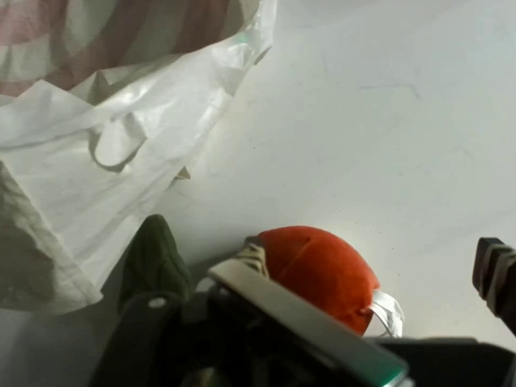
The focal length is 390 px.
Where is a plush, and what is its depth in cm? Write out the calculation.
Location: (321, 274)
Edge pixels: (264, 231), (402, 320)
Apparent size = sqrt((402 - 264)^2 + (320 - 231)^2) = 164 px
True size: about 8.9 cm
Depth = focal length * true size / apparent size = 390 * 8.9 / 164 = 21.2 cm
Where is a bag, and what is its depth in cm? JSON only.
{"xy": [113, 119], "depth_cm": 15.1}
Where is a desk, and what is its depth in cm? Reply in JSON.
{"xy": [392, 160], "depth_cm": 25.5}
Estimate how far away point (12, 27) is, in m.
0.245
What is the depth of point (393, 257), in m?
0.259
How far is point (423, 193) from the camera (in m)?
0.257
